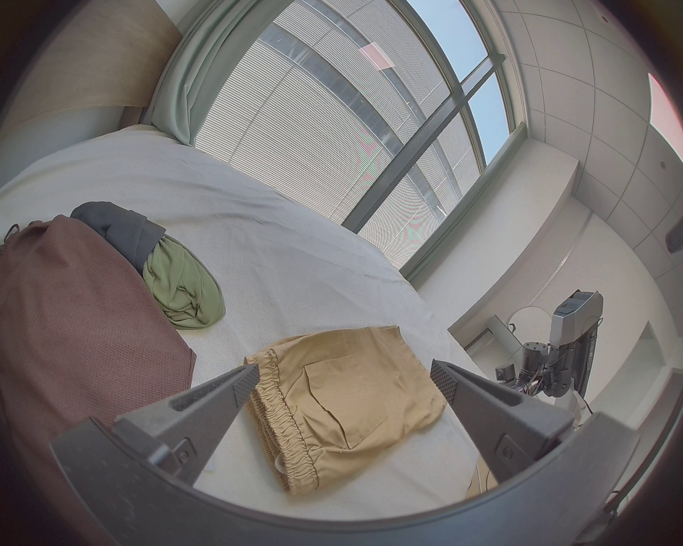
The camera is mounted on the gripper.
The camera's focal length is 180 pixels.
Prompt: So how far away from us is the spot at (x=260, y=200) in this picture (cm)?
Response: 68.3 centimetres.

Prompt: Okay, the spot at (x=437, y=245) versus the spot at (x=292, y=385): which one's closer to the camera?
Response: The spot at (x=292, y=385).

Prompt: What's the camera-distance offset of the spot at (x=492, y=284) beyond the spot at (x=232, y=240) (cm)?
Response: 123.2 centimetres.

Prompt: Measure the straight-line distance from the spot at (x=433, y=136) to the spot at (x=437, y=245). Measure in cm.
Response: 119.6 centimetres.

Prompt: Estimate how far from the lens the spot at (x=301, y=180) is. Measure in cm.
Response: 118.2 centimetres.

Prompt: Report the depth value at the spot at (x=433, y=136). Measure in cm.
Response: 118.8 centimetres.

Prompt: How far from the spot at (x=260, y=200) is the spot at (x=292, y=385) (cm)?
Response: 70.4 centimetres.

